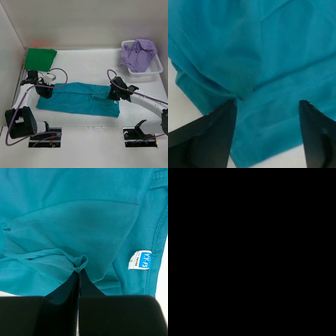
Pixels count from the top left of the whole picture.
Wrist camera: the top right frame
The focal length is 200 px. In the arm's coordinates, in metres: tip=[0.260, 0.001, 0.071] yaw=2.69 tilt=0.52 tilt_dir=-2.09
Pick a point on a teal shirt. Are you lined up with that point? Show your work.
Teal shirt: at (328, 33)
Where the gripper would land: (266, 79)
Offset right in the image ~ 0.060 m
Offset up in the image ~ 0.044 m
Image right, in the arm's axes = (cos(yaw), sin(yaw)) = (cos(2.69), sin(2.69)) = (-0.900, 0.436)
Image up, in the arm's axes = (-sin(yaw), cos(yaw)) = (-0.436, -0.900)
Move = offset right * image right + offset up * image up = 0.060 * (-0.900, 0.436) + 0.044 * (-0.436, -0.900) = (-0.073, -0.013) m
New position = tip + move = (0.260, 0.001) + (-0.073, -0.013) = (0.187, -0.012) m
Distance to move = sqrt((-0.073)**2 + (-0.013)**2) = 0.074 m
Lined up (within 0.02 m)? 0.074 >= 0.02, so no
